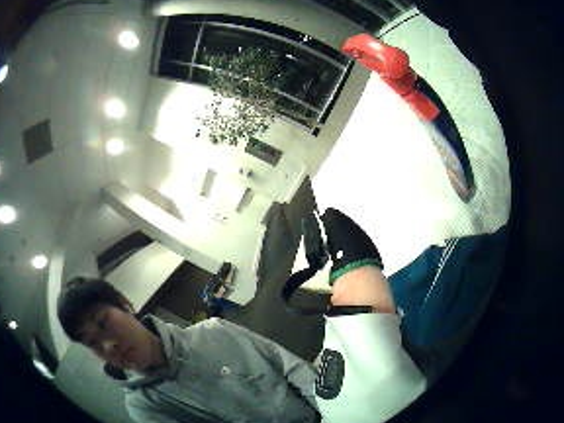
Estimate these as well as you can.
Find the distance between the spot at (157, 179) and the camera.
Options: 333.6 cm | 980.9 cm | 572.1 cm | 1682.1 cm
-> 333.6 cm
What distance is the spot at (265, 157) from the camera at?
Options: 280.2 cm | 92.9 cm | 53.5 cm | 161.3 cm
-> 280.2 cm
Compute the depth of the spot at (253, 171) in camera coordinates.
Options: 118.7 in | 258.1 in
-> 118.7 in
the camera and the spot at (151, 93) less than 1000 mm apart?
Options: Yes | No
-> No
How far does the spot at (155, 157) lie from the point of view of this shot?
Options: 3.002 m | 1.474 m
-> 3.002 m
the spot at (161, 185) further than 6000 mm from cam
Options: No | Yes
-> No
